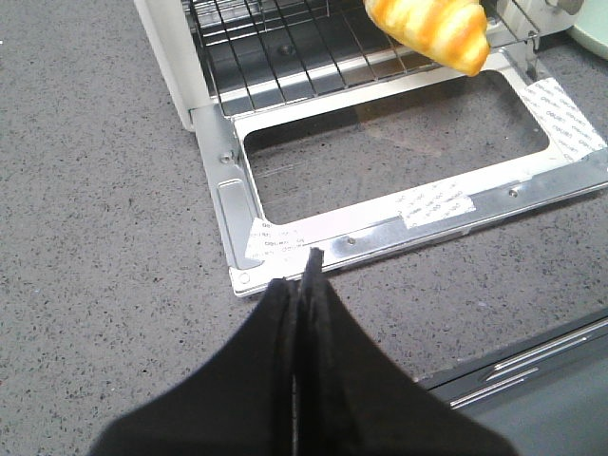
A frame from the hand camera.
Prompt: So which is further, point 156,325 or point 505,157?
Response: point 505,157

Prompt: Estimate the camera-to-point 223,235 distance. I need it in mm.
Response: 317 millimeters

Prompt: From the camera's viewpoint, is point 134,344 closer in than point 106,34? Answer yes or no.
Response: yes

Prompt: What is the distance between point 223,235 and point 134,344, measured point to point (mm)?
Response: 95 millimeters

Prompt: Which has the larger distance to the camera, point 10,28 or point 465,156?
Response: point 10,28

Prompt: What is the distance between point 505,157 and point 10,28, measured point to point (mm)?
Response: 523 millimeters

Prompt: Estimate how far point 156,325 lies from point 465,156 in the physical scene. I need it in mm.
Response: 272 millimeters

